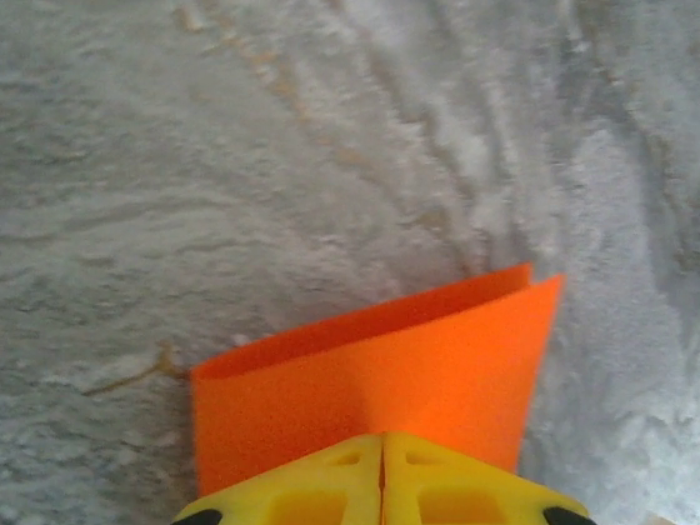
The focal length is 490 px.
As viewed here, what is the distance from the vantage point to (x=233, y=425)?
8.6cm

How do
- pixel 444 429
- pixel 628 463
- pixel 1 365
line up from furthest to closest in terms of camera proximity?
pixel 628 463 → pixel 444 429 → pixel 1 365

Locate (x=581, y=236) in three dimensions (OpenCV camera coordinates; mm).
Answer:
(73, -8, 151)

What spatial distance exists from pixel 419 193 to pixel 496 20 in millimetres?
43

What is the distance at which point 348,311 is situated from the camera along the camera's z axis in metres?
0.100

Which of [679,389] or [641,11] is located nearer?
[641,11]

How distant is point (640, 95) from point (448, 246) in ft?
0.317

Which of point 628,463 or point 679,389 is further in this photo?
point 679,389

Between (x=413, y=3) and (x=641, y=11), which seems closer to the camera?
(x=413, y=3)

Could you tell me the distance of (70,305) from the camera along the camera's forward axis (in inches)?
2.75

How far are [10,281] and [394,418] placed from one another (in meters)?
0.076

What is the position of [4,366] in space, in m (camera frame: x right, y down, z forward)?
(-0.046, 0.014, 0.067)

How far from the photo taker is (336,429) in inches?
3.86

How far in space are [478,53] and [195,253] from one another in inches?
2.94

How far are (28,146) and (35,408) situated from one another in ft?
0.117

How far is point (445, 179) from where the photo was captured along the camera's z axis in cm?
11.0

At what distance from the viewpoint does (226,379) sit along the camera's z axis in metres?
0.084

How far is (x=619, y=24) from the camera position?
139mm

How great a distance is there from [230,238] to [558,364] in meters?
0.124

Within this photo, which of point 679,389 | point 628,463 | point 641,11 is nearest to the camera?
point 641,11

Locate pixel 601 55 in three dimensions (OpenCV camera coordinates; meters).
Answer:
(0.072, -0.059, 0.137)

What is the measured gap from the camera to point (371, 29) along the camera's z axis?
0.295ft

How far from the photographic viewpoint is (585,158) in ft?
0.470
